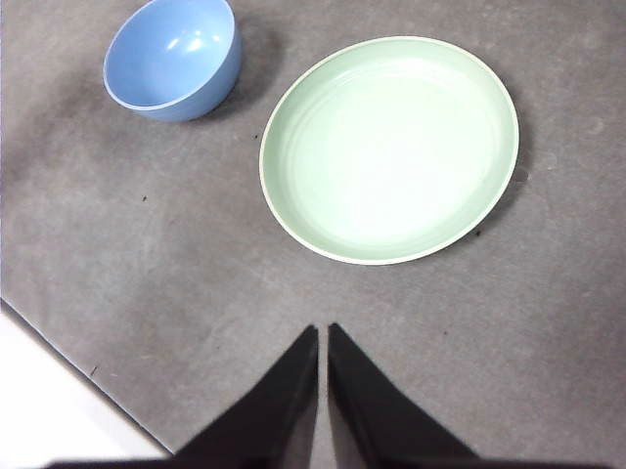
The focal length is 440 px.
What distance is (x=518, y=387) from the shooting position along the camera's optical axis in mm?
284

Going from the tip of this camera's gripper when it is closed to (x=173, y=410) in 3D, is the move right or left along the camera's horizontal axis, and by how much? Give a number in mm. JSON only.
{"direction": "left", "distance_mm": 114}

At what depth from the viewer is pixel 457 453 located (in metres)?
0.067

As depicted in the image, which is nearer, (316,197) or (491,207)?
(491,207)

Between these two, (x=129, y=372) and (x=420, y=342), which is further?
(x=129, y=372)

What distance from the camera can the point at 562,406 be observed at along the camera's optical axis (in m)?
0.274

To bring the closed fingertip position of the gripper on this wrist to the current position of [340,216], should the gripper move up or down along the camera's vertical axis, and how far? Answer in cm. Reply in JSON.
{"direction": "up", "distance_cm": 4.3}

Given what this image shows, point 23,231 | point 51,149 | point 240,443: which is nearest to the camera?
point 240,443

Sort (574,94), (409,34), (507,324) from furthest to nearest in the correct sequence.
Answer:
(409,34)
(574,94)
(507,324)

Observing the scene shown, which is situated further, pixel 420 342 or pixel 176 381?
pixel 176 381

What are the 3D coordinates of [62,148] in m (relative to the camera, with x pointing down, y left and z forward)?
(-0.092, 0.278, 0.476)

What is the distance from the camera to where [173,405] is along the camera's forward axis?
1.122ft

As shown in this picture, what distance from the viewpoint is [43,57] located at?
54.1 cm

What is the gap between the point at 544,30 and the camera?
368 millimetres

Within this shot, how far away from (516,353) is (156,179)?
0.343m

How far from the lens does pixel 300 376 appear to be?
9.1 centimetres

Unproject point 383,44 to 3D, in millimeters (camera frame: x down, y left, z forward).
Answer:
(-161, -54, 377)

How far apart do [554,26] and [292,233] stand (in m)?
0.276

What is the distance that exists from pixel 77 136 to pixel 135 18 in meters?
0.140

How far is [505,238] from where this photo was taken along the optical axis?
1.046ft

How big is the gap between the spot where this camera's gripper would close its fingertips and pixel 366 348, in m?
0.205

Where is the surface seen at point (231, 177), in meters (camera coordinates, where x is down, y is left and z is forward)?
(-0.051, 0.082, 0.403)

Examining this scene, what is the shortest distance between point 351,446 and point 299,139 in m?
0.326

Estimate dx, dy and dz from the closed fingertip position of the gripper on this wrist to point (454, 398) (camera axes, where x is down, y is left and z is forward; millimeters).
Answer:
(79, -87, 168)

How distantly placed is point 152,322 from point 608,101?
1.316 feet

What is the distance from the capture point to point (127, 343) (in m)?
0.372

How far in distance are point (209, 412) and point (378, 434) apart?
295 millimetres
